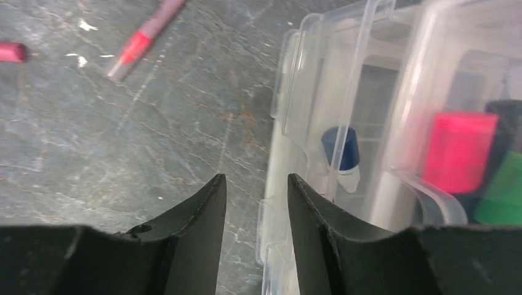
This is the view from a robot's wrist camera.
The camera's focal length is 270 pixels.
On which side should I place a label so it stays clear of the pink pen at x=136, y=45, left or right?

right

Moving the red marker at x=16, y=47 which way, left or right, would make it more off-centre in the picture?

left

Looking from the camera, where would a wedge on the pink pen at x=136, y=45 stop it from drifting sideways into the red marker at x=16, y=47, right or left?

left

